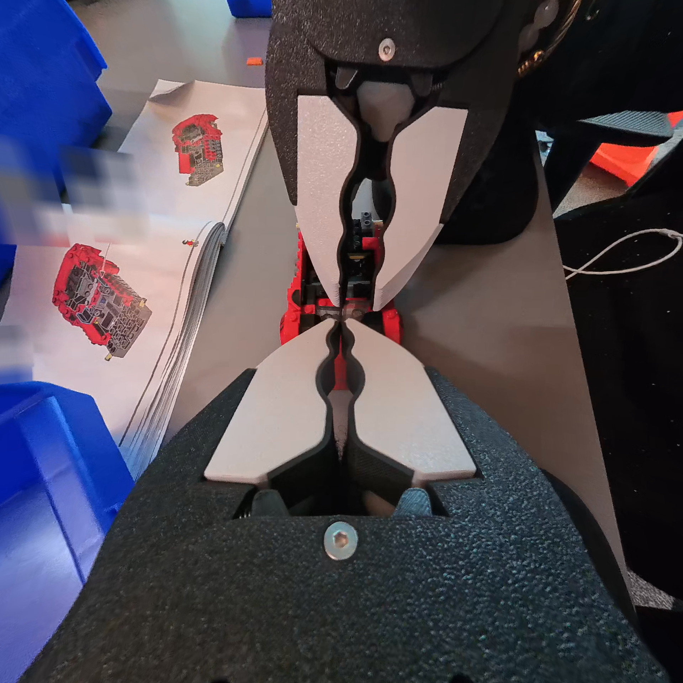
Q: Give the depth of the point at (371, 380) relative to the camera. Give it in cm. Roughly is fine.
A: 9 cm
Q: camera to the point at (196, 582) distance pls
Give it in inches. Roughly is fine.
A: 2 in
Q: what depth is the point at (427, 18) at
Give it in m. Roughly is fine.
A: 0.10 m
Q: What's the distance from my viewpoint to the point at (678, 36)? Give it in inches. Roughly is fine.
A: 7 in
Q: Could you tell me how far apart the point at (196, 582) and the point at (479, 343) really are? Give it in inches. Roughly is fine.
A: 7 in
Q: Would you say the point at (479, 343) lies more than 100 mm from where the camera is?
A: yes
